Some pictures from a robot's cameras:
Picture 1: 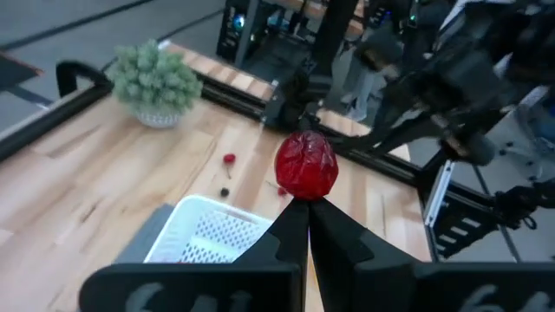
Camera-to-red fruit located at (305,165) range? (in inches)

It's about 3.7 inches away.

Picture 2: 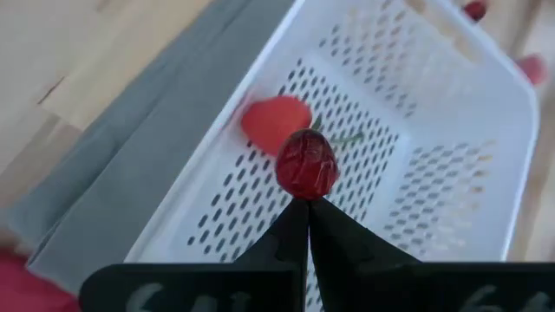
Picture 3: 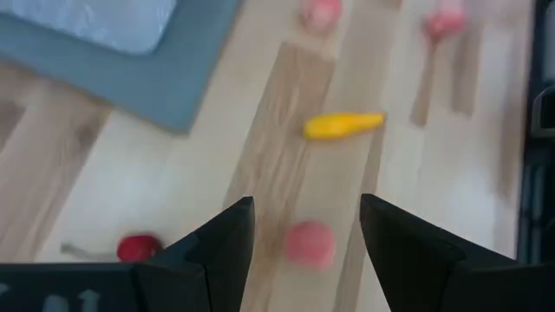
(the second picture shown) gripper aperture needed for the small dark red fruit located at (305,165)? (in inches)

0.9 inches wide.

